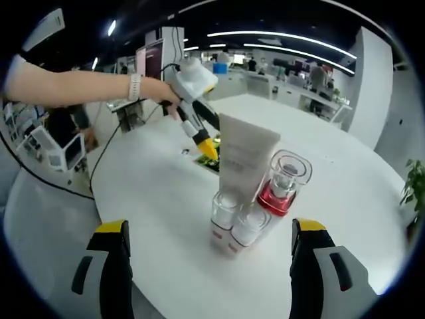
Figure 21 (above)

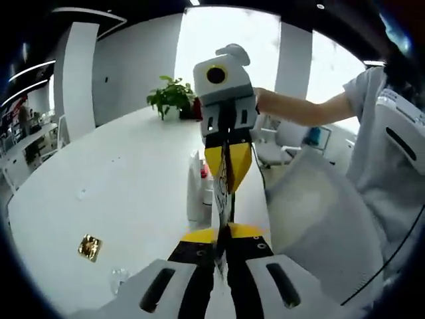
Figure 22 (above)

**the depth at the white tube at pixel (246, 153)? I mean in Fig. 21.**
approx. 127 mm

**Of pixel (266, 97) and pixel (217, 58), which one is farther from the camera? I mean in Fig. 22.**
pixel (266, 97)

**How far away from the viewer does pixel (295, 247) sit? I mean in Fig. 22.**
approx. 231 mm

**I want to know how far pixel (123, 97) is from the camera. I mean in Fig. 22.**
approx. 2306 mm

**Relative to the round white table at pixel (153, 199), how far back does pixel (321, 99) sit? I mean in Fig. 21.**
approx. 1468 mm

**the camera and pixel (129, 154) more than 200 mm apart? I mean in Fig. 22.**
yep

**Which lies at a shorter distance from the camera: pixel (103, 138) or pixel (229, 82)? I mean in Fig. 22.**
pixel (229, 82)

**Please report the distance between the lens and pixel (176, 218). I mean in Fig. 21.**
approx. 240 mm

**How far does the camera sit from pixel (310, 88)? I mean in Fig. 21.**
approx. 2616 mm

